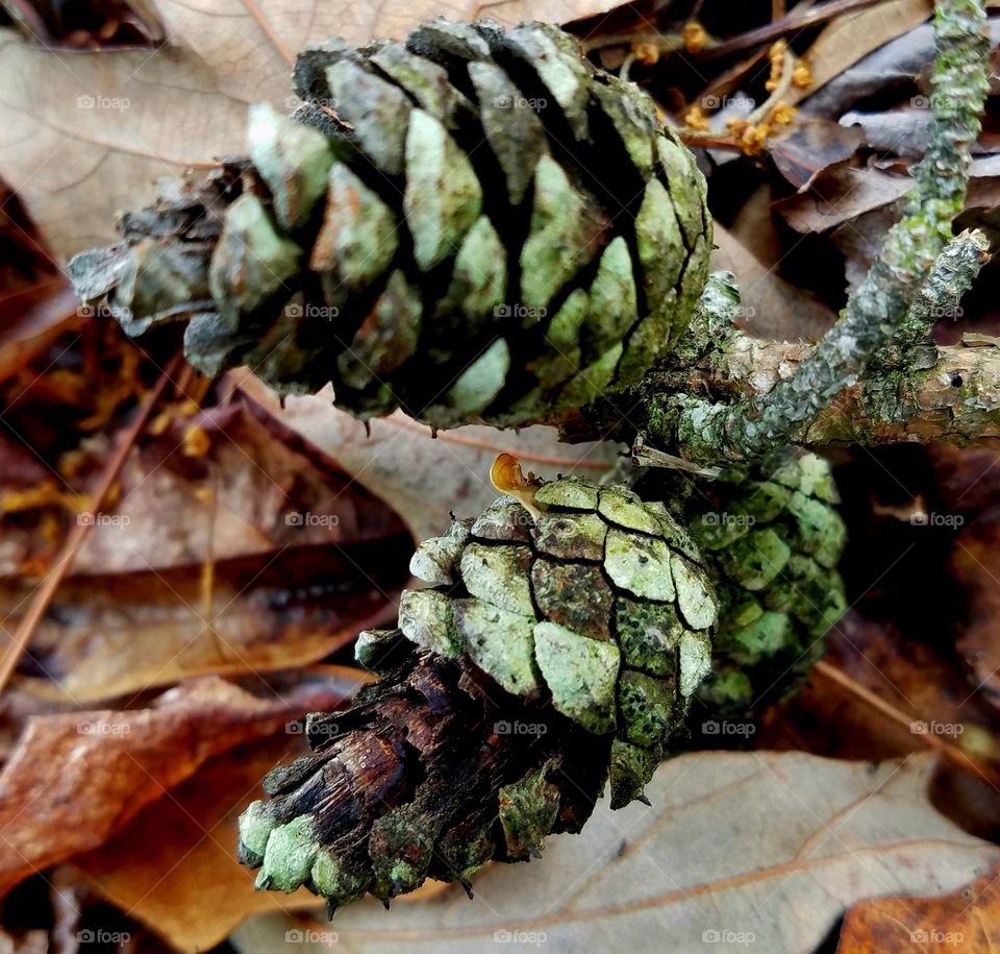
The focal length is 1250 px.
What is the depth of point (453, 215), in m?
0.088
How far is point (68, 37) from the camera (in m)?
0.138
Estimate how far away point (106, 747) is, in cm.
12.7
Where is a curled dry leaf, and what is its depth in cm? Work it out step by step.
Location: (424, 455)
Opposite edges: (233, 380), (605, 470)
Size in the image = √((605 - 233)² + (470 - 380)²) = 383 px
True size ≈ 4.1 cm
Distance from the camera = focal length × true size / size in the image = 1250 × 4.1 / 383 = 13.4 cm
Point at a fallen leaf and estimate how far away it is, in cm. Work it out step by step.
Location: (194, 637)
Opposite edges: (22, 662), (403, 584)
Size in the image = √((403 - 22)² + (662 - 584)²) = 389 px
True size ≈ 4.3 cm
Distance from the camera = focal length × true size / size in the image = 1250 × 4.3 / 389 = 13.8 cm
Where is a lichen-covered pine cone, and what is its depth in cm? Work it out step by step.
Location: (430, 234)
Opposite edges: (71, 270), (701, 202)
Size in the image = √((701 - 71)² + (270 - 202)²) = 634 px
True size ≈ 4.6 cm
Distance from the camera = focal length × true size / size in the image = 1250 × 4.6 / 634 = 9.1 cm
